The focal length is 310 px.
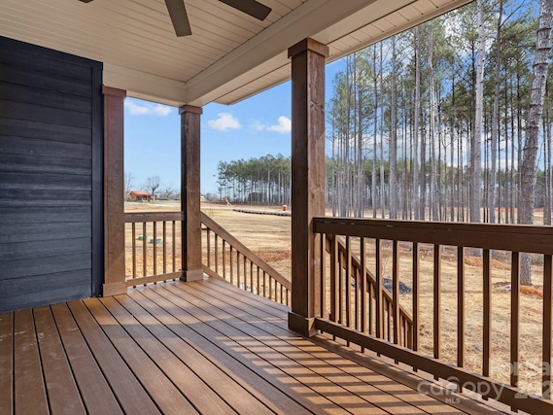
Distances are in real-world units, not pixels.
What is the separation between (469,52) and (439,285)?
303 centimetres

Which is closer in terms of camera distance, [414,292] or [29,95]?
[414,292]

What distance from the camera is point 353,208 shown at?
4.60 metres

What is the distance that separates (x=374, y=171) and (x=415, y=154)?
722 millimetres

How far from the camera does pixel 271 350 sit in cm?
222

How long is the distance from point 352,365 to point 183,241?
2923mm

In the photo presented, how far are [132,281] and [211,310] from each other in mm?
1387

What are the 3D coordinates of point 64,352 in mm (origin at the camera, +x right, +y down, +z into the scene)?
(-1492, 1020, 2162)

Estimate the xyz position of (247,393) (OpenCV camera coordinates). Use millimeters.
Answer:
(-160, 1021, 1684)

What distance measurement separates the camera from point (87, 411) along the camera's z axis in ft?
5.03

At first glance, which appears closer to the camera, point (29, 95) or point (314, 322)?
point (314, 322)

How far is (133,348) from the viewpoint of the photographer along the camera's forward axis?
88.3 inches

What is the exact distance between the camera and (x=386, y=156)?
468 cm

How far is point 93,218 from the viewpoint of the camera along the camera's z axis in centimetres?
346

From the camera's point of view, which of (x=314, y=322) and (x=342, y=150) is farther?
(x=342, y=150)

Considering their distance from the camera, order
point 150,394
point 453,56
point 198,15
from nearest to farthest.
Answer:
point 150,394 → point 198,15 → point 453,56

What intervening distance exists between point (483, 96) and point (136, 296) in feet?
14.6

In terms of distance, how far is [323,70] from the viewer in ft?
8.30

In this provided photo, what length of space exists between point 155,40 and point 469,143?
3589 millimetres

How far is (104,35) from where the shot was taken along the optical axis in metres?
2.83

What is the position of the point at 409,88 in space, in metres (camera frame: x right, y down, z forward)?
(1.84, -1.64, 4.21)

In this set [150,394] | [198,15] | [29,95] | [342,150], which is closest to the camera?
[150,394]

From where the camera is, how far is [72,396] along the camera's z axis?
1657mm
